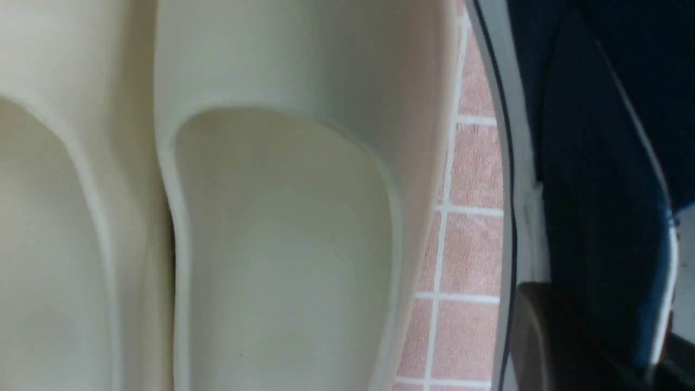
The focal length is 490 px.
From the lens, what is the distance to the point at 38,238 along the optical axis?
210mm

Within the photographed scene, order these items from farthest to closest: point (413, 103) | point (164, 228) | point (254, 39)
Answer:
1. point (164, 228)
2. point (413, 103)
3. point (254, 39)

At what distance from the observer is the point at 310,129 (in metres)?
0.206

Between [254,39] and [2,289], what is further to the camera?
[2,289]

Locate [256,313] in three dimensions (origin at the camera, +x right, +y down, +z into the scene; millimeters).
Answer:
(-44, 47, 214)

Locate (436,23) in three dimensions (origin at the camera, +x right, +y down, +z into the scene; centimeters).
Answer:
(3.1, -7.2, 19.7)

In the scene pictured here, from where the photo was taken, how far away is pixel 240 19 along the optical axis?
143 mm

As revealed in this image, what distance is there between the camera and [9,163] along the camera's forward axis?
206mm

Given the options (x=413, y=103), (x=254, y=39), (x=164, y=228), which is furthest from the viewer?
(x=164, y=228)

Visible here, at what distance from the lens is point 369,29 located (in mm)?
159

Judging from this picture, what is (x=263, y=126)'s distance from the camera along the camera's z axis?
20.5 centimetres

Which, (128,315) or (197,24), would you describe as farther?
(128,315)

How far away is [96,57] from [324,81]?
0.085m

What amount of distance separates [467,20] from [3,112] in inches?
8.00

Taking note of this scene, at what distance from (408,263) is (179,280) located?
0.090m

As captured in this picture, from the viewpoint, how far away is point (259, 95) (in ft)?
0.455

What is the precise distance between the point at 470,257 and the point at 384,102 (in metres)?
0.104

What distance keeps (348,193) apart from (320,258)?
3.1 centimetres

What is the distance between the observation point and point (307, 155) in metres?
0.207

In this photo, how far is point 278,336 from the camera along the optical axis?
21.5 cm

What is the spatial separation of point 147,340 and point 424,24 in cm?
17.0

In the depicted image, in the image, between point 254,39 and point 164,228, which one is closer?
point 254,39

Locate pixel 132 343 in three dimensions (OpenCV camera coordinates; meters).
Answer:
(-0.092, 0.057, 0.202)
